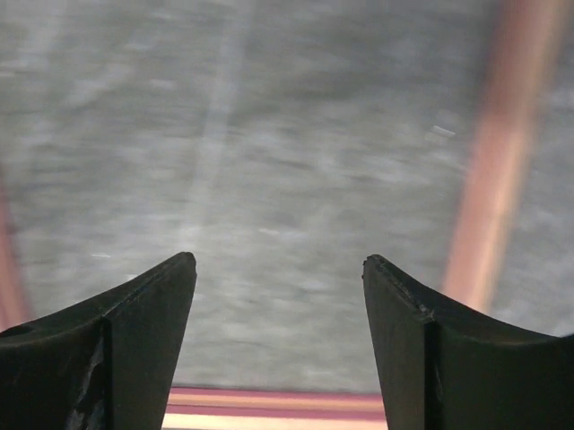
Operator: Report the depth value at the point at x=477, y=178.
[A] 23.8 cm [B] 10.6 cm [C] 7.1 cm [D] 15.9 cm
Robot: [A] 23.8 cm
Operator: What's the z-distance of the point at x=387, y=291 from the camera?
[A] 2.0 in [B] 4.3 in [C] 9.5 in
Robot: [B] 4.3 in
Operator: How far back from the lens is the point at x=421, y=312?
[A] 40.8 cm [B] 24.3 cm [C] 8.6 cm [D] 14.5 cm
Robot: [C] 8.6 cm
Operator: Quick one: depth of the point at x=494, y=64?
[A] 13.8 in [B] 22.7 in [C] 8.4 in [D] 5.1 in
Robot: [C] 8.4 in
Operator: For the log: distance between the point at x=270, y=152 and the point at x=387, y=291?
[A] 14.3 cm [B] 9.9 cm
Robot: [A] 14.3 cm
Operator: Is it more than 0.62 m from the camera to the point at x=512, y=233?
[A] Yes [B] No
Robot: [B] No
